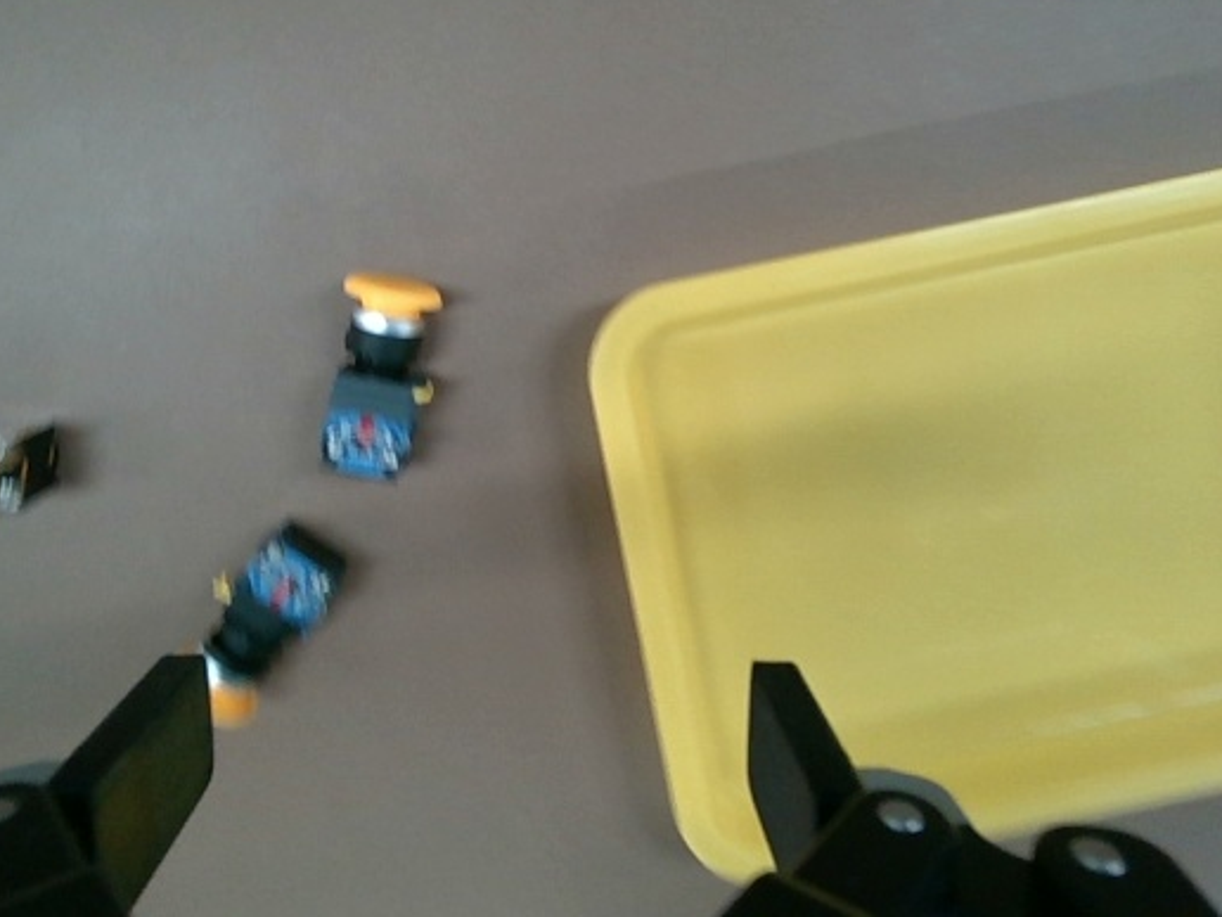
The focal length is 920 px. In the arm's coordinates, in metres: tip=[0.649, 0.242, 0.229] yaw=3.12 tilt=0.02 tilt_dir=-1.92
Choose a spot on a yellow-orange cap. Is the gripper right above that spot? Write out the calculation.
Yellow-orange cap: at (389, 295)
Spot straight below the gripper: (516, 440)
Gap right in the image ≈ -0.047 m
Gap up in the image ≈ 0.064 m
Image right, in the arm's axes = (cos(yaw), sin(yaw)) = (cos(3.12), sin(3.12)) = (-1.000, 0.022)
Image up, in the arm's axes = (-sin(yaw), cos(yaw)) = (-0.022, -1.000)
Move = gap right × image right + gap up × image up = -0.047 × (-1.000, 0.022) + 0.064 × (-0.022, -1.000) = (0.046, -0.065) m
Goal = tip + move = (0.649, 0.242) + (0.046, -0.065) = (0.695, 0.177) m
Distance to move = √(0.046² + (-0.065)²) = 0.080 m
Lined up (within 0.02 m)? 0.080 ≥ 0.02, so no
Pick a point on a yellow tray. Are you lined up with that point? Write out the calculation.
Yellow tray: at (967, 467)
Spot straight below the gripper: (516, 440)
Gap right in the image ≈ 0.196 m
Gap up in the image ≈ -0.015 m
Image right, in the arm's axes = (cos(yaw), sin(yaw)) = (cos(3.12), sin(3.12)) = (-1.000, 0.022)
Image up, in the arm's axes = (-sin(yaw), cos(yaw)) = (-0.022, -1.000)
Move = gap right × image right + gap up × image up = 0.196 × (-1.000, 0.022) + (-0.015) × (-0.022, -1.000) = (-0.196, 0.019) m
Goal = tip + move = (0.649, 0.242) + (-0.196, 0.019) = (0.453, 0.261) m
Distance to move = √((-0.196)² + 0.019²) = 0.197 m
Lined up (within 0.02 m)? 0.197 ≥ 0.02, so no
